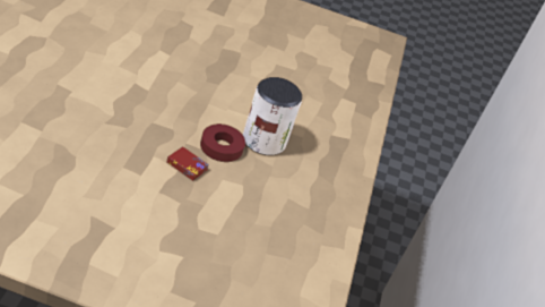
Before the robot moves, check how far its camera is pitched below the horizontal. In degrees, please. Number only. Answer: 40
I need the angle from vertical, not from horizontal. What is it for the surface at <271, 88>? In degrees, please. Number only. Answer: 90
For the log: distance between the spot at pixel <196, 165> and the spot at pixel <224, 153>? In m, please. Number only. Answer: 0.054
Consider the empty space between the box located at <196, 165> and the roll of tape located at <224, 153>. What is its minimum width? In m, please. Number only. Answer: 0.025
